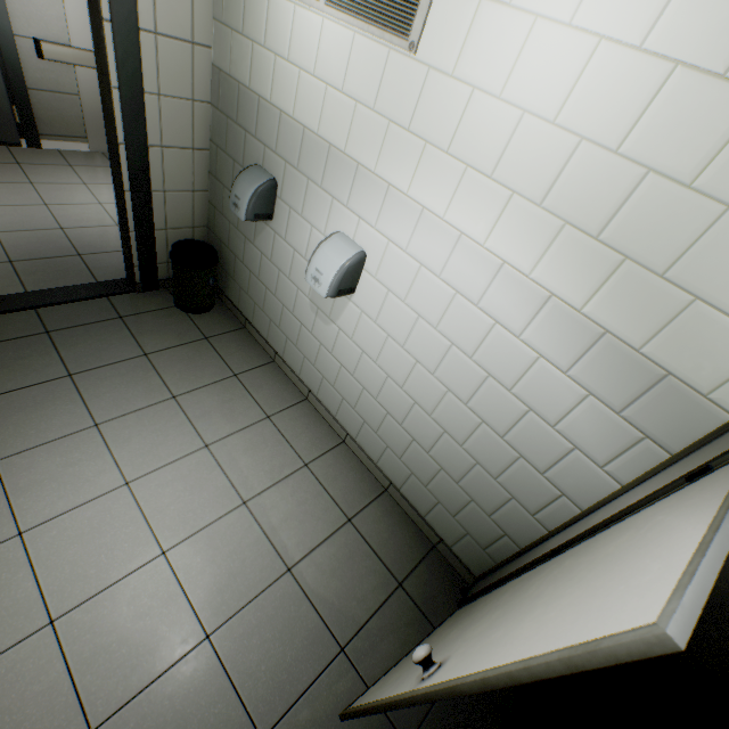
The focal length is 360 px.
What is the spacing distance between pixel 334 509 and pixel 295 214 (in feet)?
6.72

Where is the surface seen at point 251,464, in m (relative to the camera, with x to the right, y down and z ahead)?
(-0.80, 0.70, 2.56)

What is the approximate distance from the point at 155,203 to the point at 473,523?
3403mm

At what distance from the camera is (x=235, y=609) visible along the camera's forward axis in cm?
196

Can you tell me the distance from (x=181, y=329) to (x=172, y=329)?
72mm

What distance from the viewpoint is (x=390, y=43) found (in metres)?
1.65

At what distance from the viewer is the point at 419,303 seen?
6.60 feet

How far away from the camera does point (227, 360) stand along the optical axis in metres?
3.16

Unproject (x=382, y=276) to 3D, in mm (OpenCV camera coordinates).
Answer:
(104, -518, 2139)

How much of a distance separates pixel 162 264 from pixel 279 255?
1.38 m

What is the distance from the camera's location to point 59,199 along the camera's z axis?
13.2 ft

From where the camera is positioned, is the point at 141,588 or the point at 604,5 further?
the point at 141,588

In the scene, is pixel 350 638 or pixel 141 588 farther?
pixel 350 638

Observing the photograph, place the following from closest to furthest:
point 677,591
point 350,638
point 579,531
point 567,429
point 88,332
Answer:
point 677,591, point 579,531, point 567,429, point 350,638, point 88,332

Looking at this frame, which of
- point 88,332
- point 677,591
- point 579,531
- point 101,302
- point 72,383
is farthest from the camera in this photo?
point 101,302

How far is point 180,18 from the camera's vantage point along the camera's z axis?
92.7 inches

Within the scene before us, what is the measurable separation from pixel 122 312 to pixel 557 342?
3365 millimetres

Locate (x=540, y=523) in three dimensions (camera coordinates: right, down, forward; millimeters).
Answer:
(925, 835, 1916)

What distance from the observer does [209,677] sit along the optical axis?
68.7 inches

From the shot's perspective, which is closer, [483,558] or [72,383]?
[483,558]

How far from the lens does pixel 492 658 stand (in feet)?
2.98

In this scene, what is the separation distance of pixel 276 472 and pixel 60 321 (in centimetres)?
213

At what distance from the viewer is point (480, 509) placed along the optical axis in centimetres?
218
